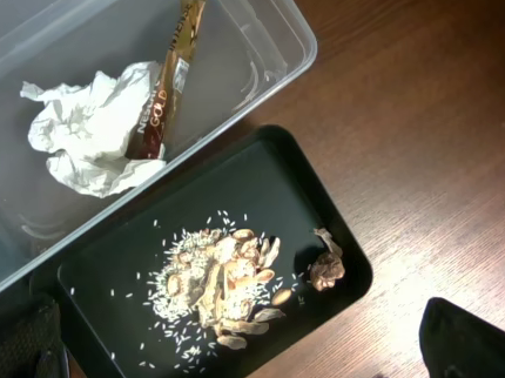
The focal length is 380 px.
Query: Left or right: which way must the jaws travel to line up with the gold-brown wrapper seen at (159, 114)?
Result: left
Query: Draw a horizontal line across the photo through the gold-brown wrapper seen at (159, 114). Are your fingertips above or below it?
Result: below
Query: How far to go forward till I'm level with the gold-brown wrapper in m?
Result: 0.255
